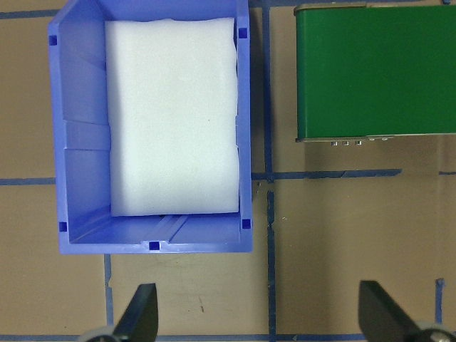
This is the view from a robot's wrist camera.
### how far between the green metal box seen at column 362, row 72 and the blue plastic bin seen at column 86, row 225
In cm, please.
Estimated: 36.6 cm.

